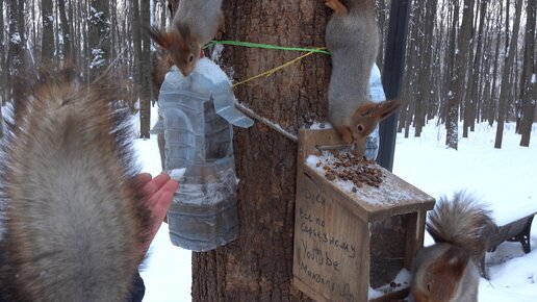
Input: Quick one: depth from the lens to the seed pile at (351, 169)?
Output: Looks like 106.1 centimetres.
